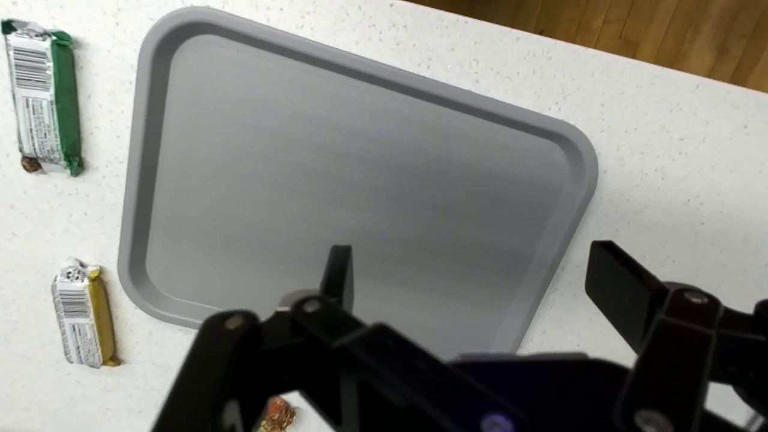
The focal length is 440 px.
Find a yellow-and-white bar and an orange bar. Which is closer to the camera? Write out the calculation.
Yellow-and-white bar: pixel (85, 315), depth ~ 43.3 cm
Orange bar: pixel (278, 414), depth ~ 49.1 cm
Compare the depths: 43.3 < 49.1
Closer to the camera: yellow-and-white bar
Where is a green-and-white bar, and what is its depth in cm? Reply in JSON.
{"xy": [45, 99], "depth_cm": 36.2}
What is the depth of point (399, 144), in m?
0.403
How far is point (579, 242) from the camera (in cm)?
44.5
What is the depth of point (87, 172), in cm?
40.9
